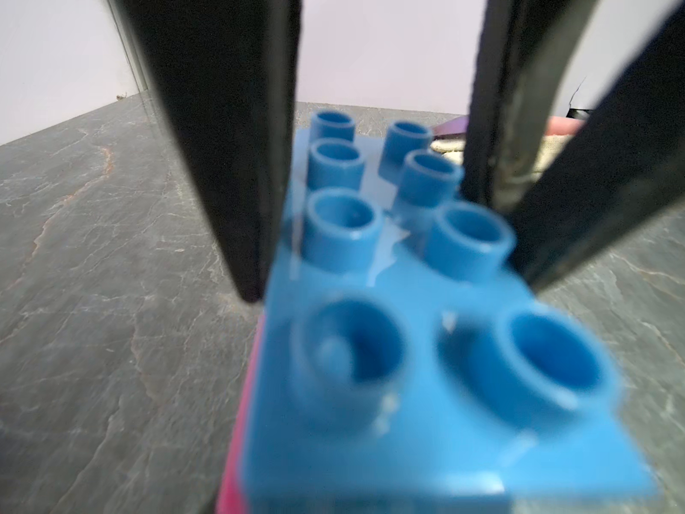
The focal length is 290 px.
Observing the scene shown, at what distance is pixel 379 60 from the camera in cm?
41.3

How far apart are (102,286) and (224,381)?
0.100 m

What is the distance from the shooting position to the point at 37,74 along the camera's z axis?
1.094ft

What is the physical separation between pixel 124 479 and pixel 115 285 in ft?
0.331

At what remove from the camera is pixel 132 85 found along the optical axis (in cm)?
46.8

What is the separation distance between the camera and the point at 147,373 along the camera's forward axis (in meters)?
0.127

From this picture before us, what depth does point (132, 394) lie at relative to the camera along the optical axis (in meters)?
0.120

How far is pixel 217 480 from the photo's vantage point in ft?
0.333

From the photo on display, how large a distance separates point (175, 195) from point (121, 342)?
0.132m

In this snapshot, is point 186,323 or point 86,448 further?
point 186,323

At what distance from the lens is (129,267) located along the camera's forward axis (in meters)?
0.171

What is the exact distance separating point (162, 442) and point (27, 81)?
0.464 meters

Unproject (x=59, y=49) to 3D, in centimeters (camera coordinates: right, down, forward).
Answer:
(-37.7, -25.9, 35.8)

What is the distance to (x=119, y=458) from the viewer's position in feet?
0.340

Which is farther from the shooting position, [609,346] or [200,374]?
[609,346]

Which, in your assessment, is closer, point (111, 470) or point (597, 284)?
point (111, 470)

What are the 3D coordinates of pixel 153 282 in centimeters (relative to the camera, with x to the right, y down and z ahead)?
(-11.2, 1.4, 16.4)
